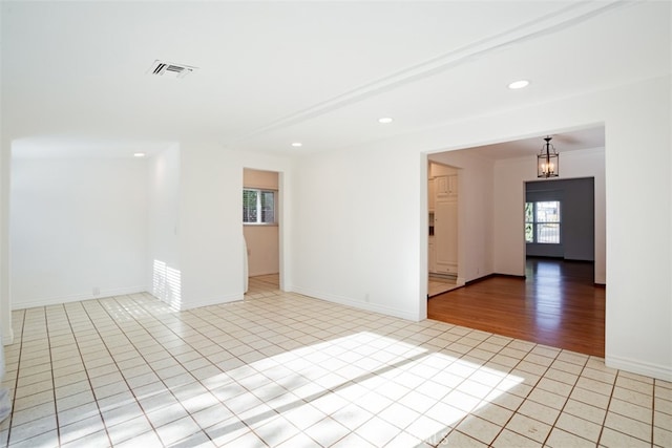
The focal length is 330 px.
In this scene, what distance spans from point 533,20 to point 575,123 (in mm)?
1567

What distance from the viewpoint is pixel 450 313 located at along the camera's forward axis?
4.52 m

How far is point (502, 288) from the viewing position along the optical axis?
6117 millimetres

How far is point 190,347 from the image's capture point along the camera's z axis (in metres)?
3.29

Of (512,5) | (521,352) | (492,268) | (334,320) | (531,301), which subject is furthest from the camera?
(492,268)

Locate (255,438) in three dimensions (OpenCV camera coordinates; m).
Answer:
(-0.46, 1.23, 1.92)

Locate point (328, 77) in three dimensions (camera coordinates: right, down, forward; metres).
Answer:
(-0.06, -1.13, 2.56)

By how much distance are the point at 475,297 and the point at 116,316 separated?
529cm

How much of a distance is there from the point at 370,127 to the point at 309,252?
251cm

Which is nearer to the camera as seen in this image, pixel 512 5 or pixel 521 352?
pixel 512 5

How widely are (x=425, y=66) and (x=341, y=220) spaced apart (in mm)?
3019

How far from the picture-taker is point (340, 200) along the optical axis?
5.14m

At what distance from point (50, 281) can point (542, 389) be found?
21.1 ft

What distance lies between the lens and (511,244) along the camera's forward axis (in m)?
7.20

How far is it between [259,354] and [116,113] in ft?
9.14

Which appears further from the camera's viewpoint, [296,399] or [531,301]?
[531,301]

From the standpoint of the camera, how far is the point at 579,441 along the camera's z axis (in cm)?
188

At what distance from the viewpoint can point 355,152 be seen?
4.90 meters

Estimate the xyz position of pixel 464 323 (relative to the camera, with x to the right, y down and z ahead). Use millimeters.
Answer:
(1566, 1214, 4055)

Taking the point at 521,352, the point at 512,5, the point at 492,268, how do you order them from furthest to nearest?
the point at 492,268
the point at 521,352
the point at 512,5

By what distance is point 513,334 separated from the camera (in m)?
3.68

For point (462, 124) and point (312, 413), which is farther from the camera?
point (462, 124)

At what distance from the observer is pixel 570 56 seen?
2.21 meters
